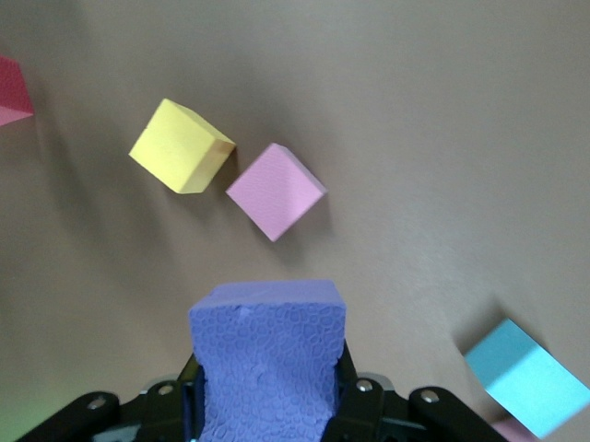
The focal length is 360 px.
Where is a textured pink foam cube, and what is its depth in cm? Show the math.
Location: (275, 191)
Edges: (249, 216), (301, 164)
Size in the image = √((301 - 249)² + (216 - 164)²) = 74 px
True size ≈ 6.3 cm
Depth = focal length · true size / size in the image = 360 · 6.3 / 74 = 30.6 cm
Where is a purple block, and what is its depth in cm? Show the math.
Location: (269, 338)
Edges: (199, 360), (336, 360)
Size in the image = 336 - 199 = 137 px
True size ≈ 5.1 cm
Depth = focal length · true size / size in the image = 360 · 5.1 / 137 = 13.4 cm
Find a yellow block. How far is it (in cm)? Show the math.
Location: (181, 149)
Edges: (148, 125), (215, 173)
Size in the image = √((215 - 148)² + (173 - 125)²) = 82 px
True size ≈ 7.6 cm
Depth = focal length · true size / size in the image = 360 · 7.6 / 82 = 33.4 cm
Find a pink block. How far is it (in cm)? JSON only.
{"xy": [511, 428], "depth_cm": 35.0}
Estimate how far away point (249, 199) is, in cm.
30.6
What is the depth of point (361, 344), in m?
0.37
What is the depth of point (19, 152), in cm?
40.0
